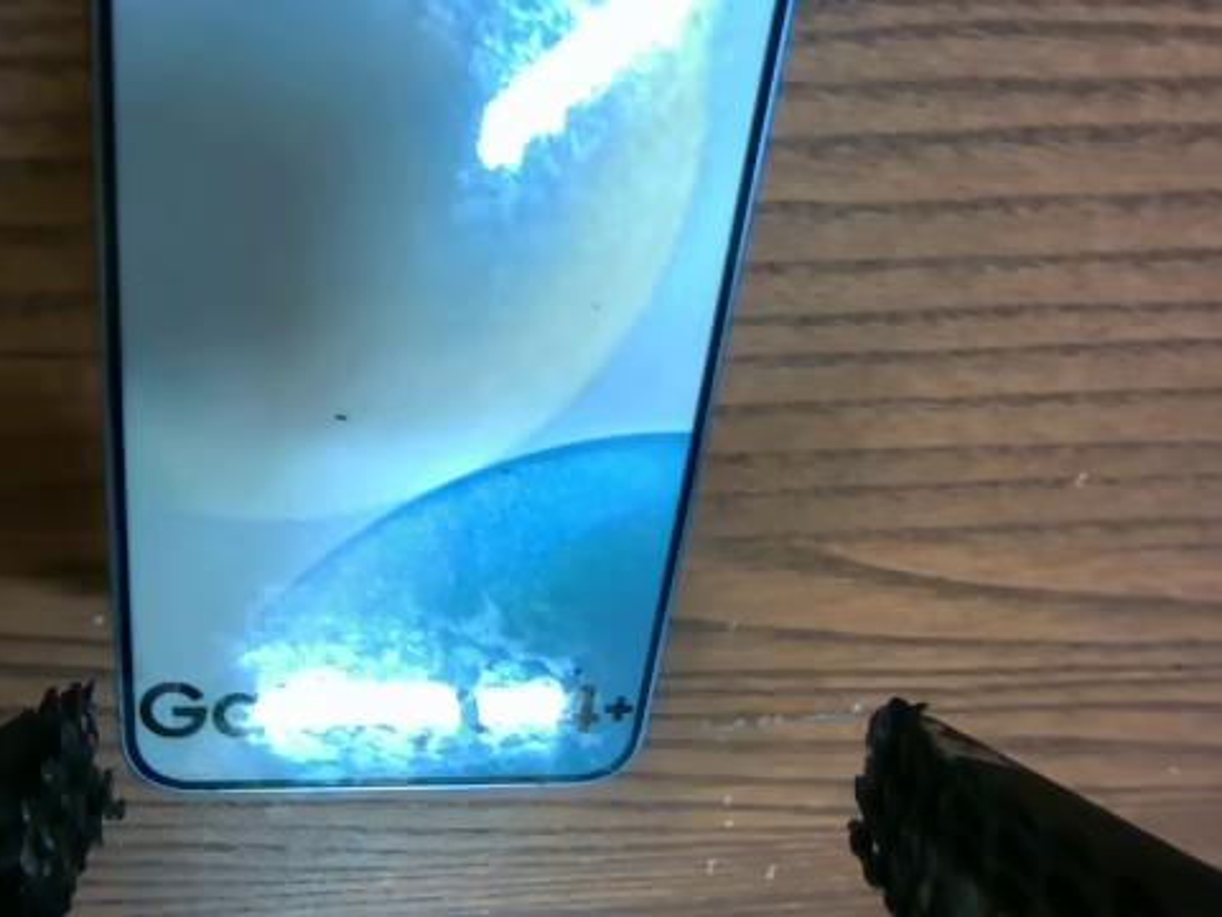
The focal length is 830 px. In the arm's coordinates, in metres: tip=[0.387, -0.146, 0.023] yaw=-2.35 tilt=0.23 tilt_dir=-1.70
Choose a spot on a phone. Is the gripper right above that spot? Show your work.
Phone: pixel (428, 182)
Spot straight below the gripper: (458, 662)
Gap right in the image: about -0.004 m
Gap up in the image: about 0.062 m
Image right, in the arm's axes = (cos(yaw), sin(yaw)) = (cos(-2.35), sin(-2.35)) = (-0.703, -0.711)
Image up, in the arm's axes = (-sin(yaw), cos(yaw)) = (0.711, -0.703)
Move = gap right * image right + gap up * image up = -0.004 * (-0.703, -0.711) + 0.062 * (0.711, -0.703) = (0.047, -0.041) m
Target = tip + move = (0.387, -0.146) + (0.047, -0.041) = (0.434, -0.187) m
Distance to move = sqrt(0.047^2 + (-0.041)^2) = 0.062 m
Lined up (within 0.02 m)? 0.062 >= 0.02, so no
